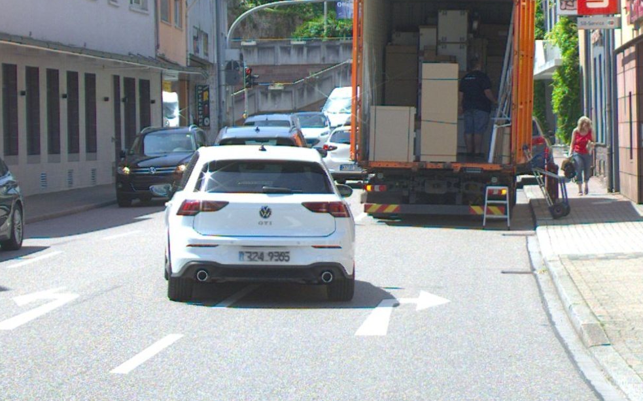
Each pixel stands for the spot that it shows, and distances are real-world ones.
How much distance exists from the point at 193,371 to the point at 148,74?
45.7 metres

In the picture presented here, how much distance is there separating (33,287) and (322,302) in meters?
3.55

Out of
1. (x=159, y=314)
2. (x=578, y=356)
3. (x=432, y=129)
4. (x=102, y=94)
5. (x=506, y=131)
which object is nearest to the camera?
(x=578, y=356)

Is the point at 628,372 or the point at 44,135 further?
the point at 44,135

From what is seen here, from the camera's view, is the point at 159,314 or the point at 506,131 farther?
the point at 506,131

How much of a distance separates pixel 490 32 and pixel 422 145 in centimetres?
572

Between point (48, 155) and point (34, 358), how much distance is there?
34.6 m

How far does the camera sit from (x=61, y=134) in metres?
51.2

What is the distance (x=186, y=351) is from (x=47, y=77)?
35.2 m

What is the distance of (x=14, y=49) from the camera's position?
155ft

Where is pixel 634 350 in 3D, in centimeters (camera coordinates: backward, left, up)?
(-1630, -228, -108)

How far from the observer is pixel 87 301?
68.2ft

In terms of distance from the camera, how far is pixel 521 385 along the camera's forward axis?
46.7ft

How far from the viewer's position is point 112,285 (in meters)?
22.7

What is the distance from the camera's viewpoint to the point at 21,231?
97.8ft

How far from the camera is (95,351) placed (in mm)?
16176

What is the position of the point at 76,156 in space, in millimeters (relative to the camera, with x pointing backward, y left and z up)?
(-52534, 5734, 1030)

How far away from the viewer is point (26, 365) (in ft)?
49.8

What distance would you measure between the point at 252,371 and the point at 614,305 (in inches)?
201

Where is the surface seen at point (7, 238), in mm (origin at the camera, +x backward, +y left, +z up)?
(-28896, 4048, -478)

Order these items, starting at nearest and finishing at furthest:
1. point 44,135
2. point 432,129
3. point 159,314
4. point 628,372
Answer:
point 628,372, point 159,314, point 432,129, point 44,135

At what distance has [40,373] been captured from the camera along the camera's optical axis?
48.4ft

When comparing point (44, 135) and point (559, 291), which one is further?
point (44, 135)
